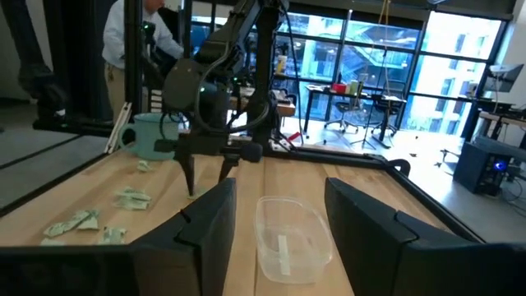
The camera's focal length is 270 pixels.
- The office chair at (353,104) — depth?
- Approx. 376.6 cm
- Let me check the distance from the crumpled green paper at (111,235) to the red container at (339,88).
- Approx. 367.5 cm
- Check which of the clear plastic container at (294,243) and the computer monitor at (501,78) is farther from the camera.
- The computer monitor
